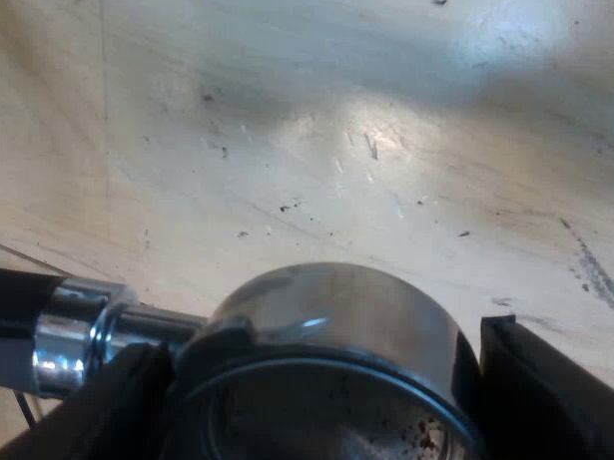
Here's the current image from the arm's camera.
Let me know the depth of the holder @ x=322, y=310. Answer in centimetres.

Roughly 10 cm.

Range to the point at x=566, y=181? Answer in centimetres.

Roughly 21 cm.

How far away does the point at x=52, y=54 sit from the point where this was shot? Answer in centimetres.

Roughly 29 cm.

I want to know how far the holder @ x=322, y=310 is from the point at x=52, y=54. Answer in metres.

Roughly 0.24 m.

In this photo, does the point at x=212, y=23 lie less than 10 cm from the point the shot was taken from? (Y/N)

N.

